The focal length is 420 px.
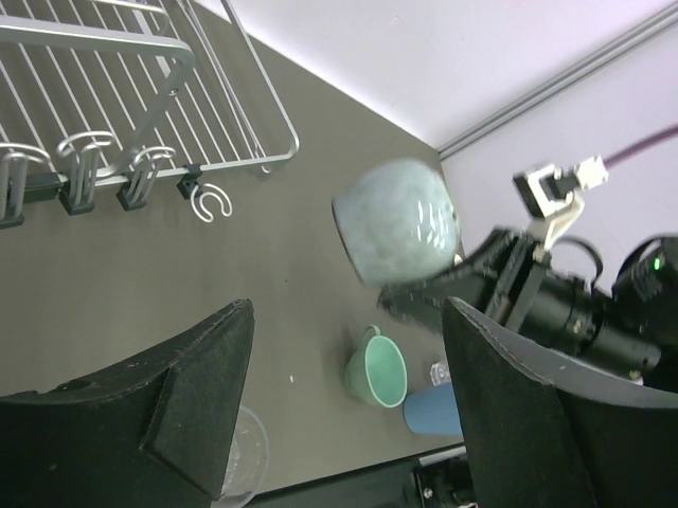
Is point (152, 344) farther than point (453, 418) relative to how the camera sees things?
No

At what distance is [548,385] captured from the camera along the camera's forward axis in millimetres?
72

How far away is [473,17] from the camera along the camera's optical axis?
78.4 cm

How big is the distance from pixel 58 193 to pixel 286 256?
30.0 centimetres

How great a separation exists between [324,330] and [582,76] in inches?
32.95

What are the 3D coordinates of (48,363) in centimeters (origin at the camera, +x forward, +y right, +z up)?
(35.3, -25.6, -9.4)

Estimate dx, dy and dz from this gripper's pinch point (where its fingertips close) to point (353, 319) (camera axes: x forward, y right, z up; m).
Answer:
(0.496, 0.013, -0.081)

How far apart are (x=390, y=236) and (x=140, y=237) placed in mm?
300

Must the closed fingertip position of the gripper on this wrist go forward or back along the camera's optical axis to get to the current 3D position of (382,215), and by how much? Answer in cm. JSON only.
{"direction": "forward", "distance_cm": 14.6}

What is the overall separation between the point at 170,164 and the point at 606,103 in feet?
2.953

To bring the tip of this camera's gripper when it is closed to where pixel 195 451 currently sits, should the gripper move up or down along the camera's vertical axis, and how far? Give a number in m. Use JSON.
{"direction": "down", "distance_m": 0.026}

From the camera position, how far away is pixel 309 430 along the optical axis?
516 millimetres

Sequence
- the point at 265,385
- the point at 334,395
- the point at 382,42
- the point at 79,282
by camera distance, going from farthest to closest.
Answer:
1. the point at 382,42
2. the point at 334,395
3. the point at 265,385
4. the point at 79,282

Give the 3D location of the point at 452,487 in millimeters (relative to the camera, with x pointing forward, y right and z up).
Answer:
(629, 166, -357)

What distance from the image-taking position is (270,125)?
2.203 ft

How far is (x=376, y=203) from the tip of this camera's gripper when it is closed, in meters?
0.160

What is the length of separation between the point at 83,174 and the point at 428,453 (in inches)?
24.00

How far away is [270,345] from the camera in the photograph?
1.704ft

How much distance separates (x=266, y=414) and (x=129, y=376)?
436 millimetres

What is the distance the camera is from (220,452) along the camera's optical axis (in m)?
0.112

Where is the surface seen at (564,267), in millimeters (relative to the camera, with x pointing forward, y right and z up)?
(893, 477, -27)

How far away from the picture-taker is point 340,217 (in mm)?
315

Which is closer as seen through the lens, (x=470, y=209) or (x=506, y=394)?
(x=506, y=394)

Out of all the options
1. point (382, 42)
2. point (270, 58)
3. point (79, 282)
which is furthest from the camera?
point (382, 42)

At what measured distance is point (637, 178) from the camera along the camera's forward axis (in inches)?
32.43

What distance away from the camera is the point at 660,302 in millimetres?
268
